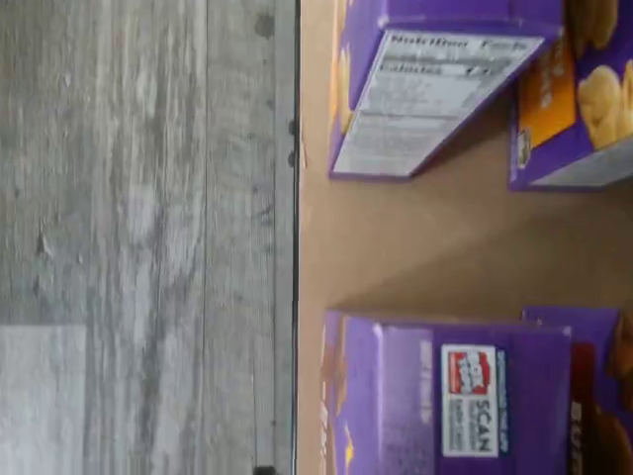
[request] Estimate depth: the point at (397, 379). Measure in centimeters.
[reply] 13.7 cm
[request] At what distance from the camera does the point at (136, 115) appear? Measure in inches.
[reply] 16.1 in
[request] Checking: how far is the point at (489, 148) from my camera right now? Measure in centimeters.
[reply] 35.0 cm
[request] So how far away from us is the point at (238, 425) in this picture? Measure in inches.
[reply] 15.6 in
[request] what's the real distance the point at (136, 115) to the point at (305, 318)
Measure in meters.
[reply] 0.189 m
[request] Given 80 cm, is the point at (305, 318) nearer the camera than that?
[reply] yes
